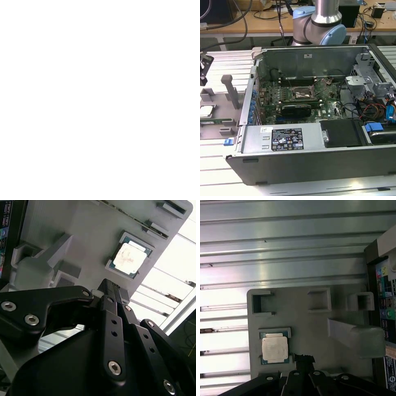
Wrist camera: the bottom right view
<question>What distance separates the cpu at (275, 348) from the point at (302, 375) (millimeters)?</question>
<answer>Approximately 169 millimeters</answer>
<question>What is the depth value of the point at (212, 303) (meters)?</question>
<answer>Approximately 0.287 meters</answer>
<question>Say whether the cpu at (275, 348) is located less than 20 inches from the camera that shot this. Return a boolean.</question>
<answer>True</answer>
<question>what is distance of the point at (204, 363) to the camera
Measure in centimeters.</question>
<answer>Approximately 28.0 centimeters</answer>
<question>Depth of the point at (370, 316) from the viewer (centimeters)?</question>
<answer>Approximately 28.9 centimeters</answer>
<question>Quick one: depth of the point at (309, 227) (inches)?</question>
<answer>Approximately 11.9 inches</answer>
